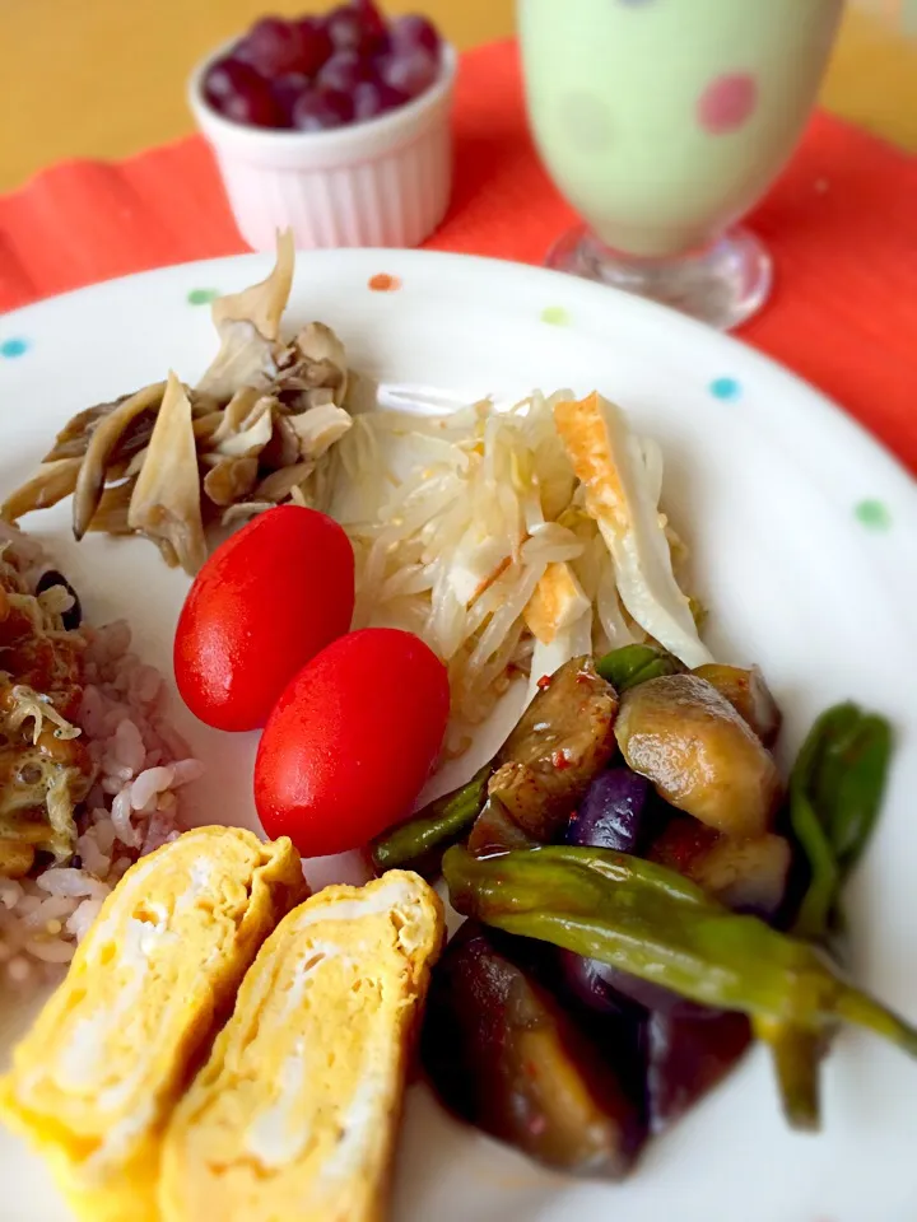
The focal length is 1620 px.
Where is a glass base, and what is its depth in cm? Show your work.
Location: (678, 279)
Endpoints: (548, 256), (769, 287)
Apparent span = √((769 − 548)² + (287 − 256)²) = 223 px
Physical span ≈ 5.6 cm
Distance = focal length × physical span ÷ apparent span = 1620 × 5.6 ÷ 223 = 40.7 cm
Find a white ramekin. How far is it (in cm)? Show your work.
Location: (339, 171)
Endpoints: (222, 173), (451, 171)
Apparent span = √((451 − 222)² + (173 − 171)²) = 229 px
Physical span ≈ 5.8 cm
Distance = focal length × physical span ÷ apparent span = 1620 × 5.8 ÷ 229 = 41.0 cm
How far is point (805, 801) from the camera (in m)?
0.282
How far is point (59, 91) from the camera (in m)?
0.546
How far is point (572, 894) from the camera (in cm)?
27.0
